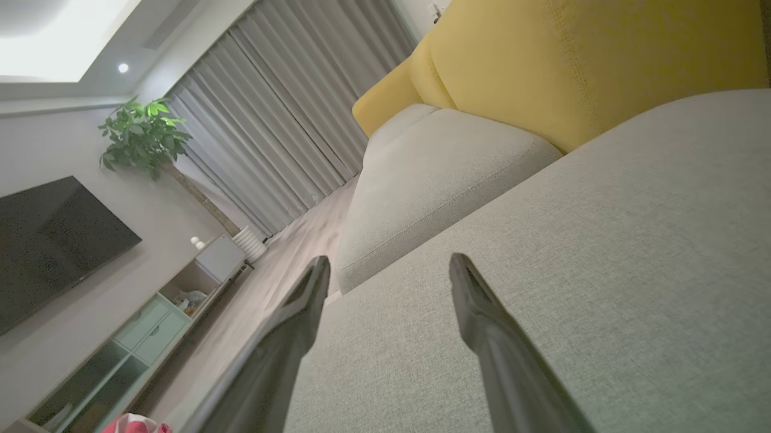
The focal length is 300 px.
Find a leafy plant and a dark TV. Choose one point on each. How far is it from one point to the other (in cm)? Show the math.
Leafy plant: pixel (141, 136), depth: about 267.6 cm
Dark TV: pixel (55, 240), depth: about 190.2 cm
Gap in the image plane: about 96.7 cm
Depth gap = 267.6 - 190.2 = 77.4 cm
Distance = sqrt(gap in the image plane^2 + depth gap^2) = sqrt(96.7^2 + 77.4^2) = 123.9 cm
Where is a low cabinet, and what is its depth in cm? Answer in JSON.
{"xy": [150, 325], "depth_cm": 193.3}
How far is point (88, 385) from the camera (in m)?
1.702
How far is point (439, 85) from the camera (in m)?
1.473
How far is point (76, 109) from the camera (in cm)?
259.0
